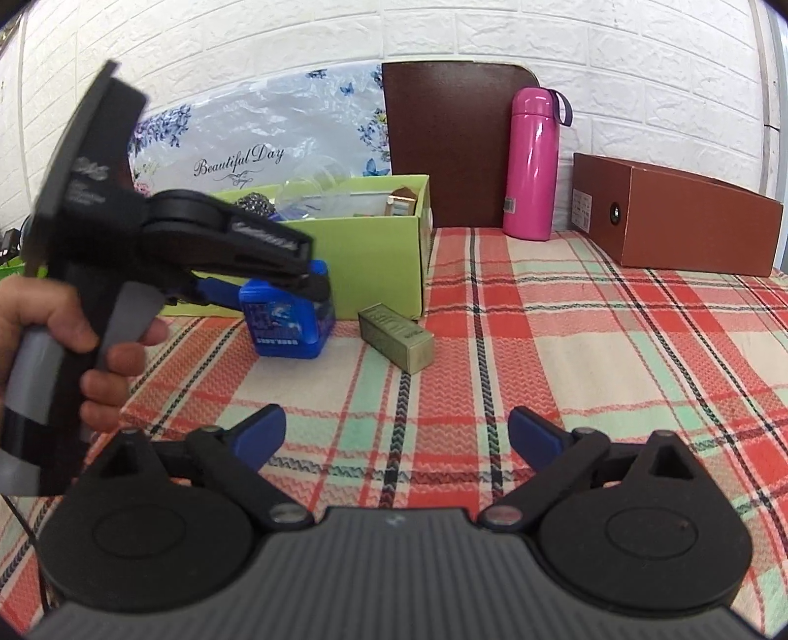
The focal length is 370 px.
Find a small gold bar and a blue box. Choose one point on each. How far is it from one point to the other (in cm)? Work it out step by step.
Small gold bar: pixel (397, 337), depth ≈ 23.7 cm
Blue box: pixel (291, 320), depth ≈ 24.2 cm
Difference across the image ≈ 7.2 cm
Depth difference = 24.2 - 23.7 = 0.5 cm
Total distance = √(difference across the image² + depth difference²) = √(7.2² + 0.5²) = 7.2 cm
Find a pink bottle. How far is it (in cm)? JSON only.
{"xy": [532, 163], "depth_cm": 39.1}
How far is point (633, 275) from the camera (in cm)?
32.7
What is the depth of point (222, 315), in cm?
32.1
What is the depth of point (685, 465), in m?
0.06
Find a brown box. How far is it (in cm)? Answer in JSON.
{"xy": [690, 217], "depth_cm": 29.5}
